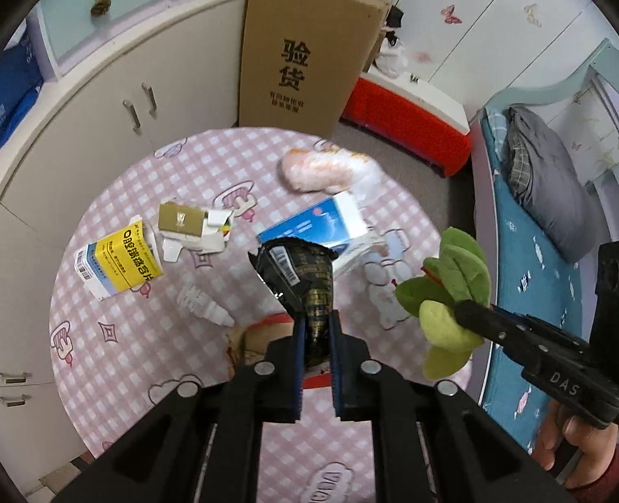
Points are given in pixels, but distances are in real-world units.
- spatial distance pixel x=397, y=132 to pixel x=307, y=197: 119.0 cm.
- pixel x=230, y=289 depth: 24.6 cm.
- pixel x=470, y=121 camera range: 123.5 cm.
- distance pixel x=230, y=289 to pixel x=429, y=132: 132.6 cm.
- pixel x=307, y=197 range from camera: 29.9 cm.
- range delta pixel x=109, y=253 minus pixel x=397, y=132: -102.3 cm.
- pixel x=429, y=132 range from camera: 112.4 cm.
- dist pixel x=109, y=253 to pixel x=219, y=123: 95.8 cm.
